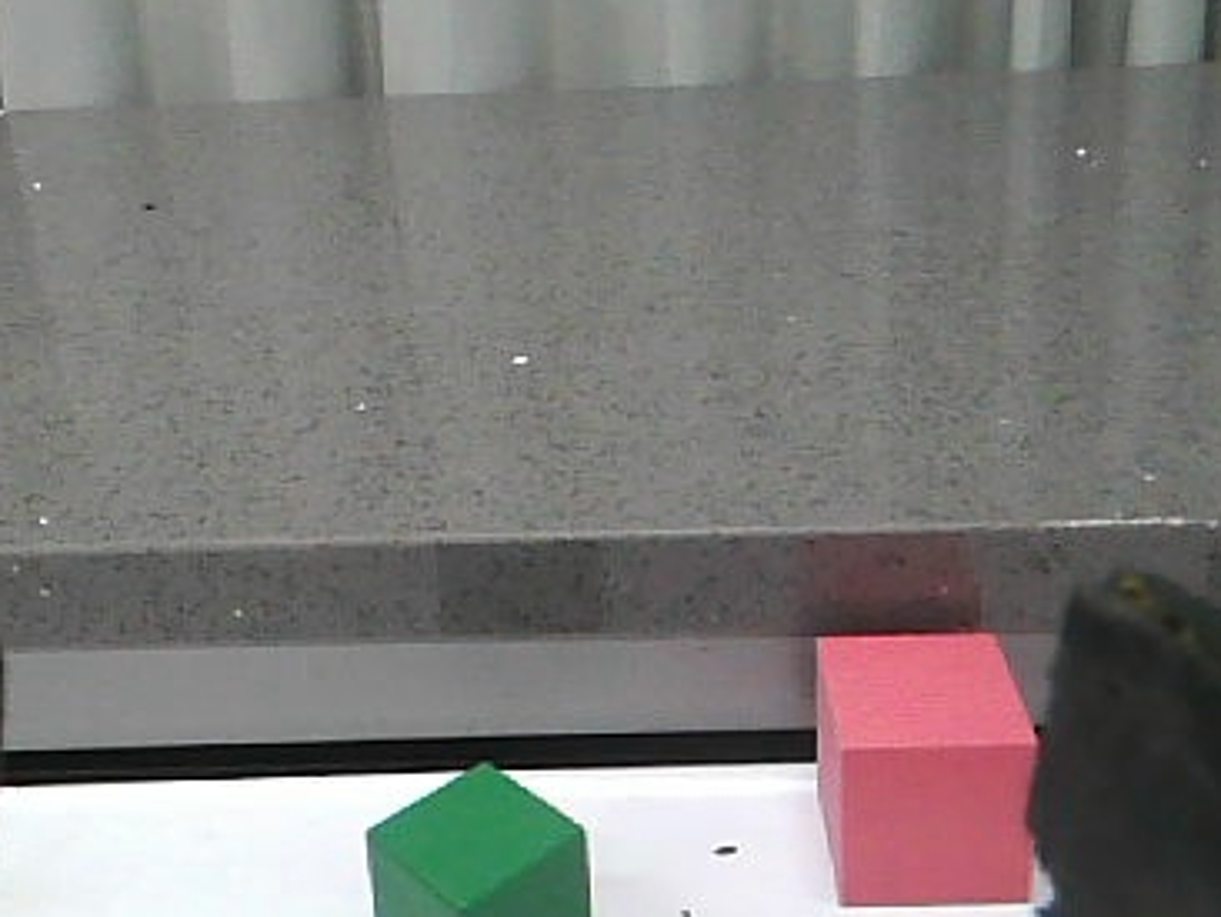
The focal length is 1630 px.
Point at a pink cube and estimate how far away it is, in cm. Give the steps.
Position in the image: (925, 765)
Endpoints: (924, 635), (924, 905)
Apparent size = 905 - 635 = 270 px
Real size ≈ 8.4 cm
Distance = focal length × real size / apparent size = 1630 × 8.4 / 270 = 50.7 cm
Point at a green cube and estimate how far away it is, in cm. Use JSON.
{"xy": [478, 898], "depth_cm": 46.3}
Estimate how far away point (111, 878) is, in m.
0.551
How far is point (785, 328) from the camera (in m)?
0.726
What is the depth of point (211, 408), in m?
0.674
